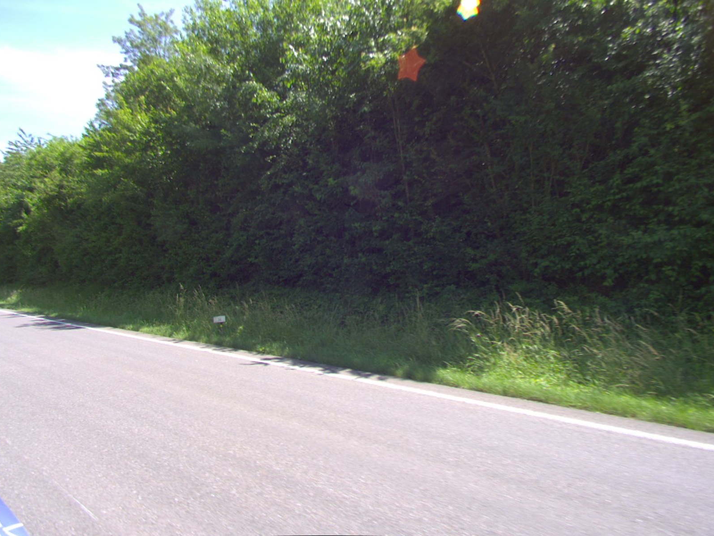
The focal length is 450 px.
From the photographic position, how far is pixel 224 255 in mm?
16829

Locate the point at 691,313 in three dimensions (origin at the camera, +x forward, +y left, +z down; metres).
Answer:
(8.16, -5.83, 0.77)

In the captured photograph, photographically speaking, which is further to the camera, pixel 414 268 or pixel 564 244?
pixel 414 268

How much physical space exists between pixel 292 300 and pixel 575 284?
7.78 meters

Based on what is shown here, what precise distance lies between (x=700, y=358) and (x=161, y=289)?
18.7m

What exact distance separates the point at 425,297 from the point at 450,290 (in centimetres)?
77

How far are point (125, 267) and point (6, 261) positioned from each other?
24.1 meters

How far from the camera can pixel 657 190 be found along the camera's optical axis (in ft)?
27.6

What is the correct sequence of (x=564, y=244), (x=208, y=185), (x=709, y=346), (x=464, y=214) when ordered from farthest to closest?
(x=208, y=185) > (x=464, y=214) > (x=564, y=244) > (x=709, y=346)

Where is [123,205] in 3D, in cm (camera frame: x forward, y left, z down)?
(2056, 1110, -291)

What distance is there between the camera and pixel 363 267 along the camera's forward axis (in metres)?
12.4

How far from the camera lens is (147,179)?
19.3 m

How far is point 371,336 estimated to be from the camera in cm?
1073

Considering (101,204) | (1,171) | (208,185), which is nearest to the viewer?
(208,185)

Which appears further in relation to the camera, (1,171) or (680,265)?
(1,171)

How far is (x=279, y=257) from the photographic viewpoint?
14.7m

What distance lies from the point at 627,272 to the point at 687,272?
1076mm

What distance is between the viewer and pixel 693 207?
806 cm

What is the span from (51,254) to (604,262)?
33.8 metres

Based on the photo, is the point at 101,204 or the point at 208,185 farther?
the point at 101,204

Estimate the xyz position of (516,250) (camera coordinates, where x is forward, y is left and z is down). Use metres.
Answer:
(10.48, -3.66, -0.39)

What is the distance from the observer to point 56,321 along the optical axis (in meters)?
14.9

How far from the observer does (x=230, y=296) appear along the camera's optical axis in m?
16.4
